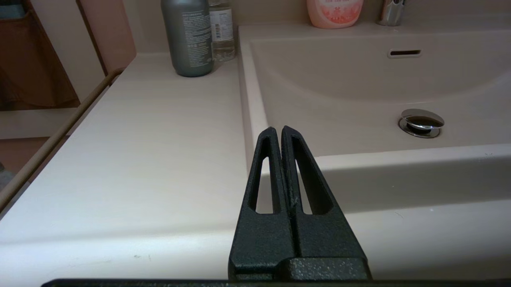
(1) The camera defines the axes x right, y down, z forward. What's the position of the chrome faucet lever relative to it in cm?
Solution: (26.5, -27.1, 51.3)
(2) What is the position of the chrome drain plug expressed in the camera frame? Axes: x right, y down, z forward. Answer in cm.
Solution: (28.4, -4.1, 44.4)
